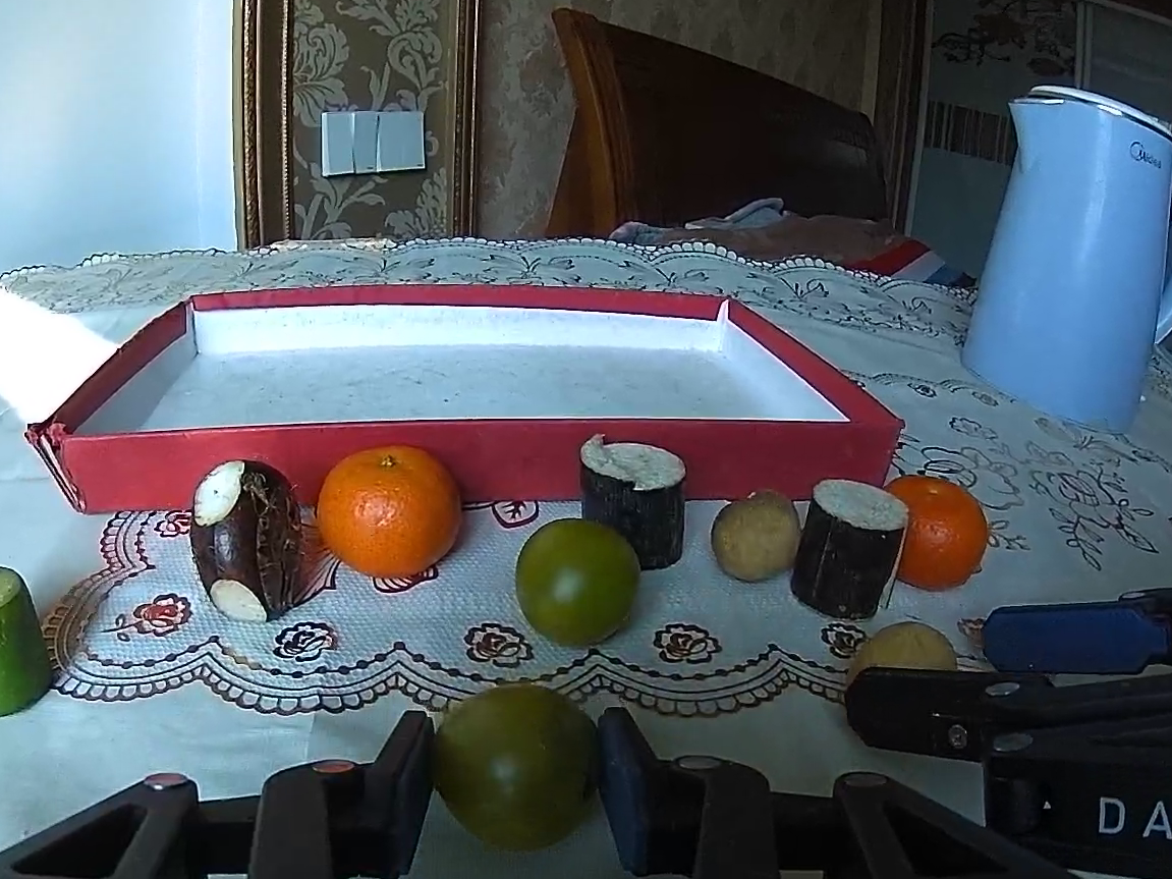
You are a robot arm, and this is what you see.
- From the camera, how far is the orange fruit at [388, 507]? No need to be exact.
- 21 centimetres.
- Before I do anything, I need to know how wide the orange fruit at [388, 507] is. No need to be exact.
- 4 centimetres.
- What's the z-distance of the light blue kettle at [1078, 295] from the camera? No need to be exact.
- 39 centimetres.
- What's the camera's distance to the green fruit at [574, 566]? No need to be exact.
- 20 centimetres.
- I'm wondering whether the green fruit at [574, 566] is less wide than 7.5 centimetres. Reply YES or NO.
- YES.
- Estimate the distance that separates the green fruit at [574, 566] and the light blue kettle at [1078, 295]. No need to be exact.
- 45 centimetres.
